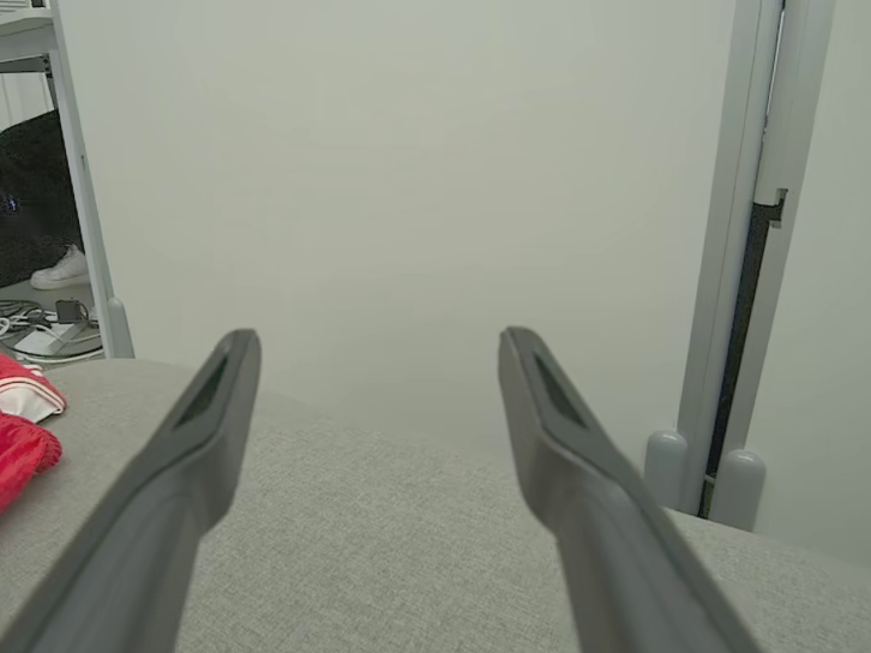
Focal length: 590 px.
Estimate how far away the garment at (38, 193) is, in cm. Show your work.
Physical size ≈ 37.8 cm
Opposite edges: (25, 122), (46, 234)
Size in the image = √((46 - 25)² + (234 - 122)²) = 114 px
Distance from the camera = focal length · physical size / size in the image = 590 · 37.8 / 114 = 195.6 cm
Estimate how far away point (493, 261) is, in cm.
67.8
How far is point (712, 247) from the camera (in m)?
0.553
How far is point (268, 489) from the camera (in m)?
0.358
